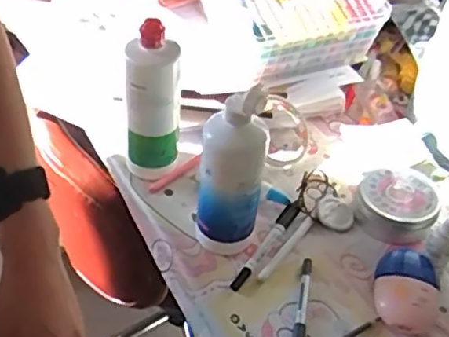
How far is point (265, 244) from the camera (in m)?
0.63
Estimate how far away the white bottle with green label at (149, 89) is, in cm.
64.8
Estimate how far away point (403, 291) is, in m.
0.56
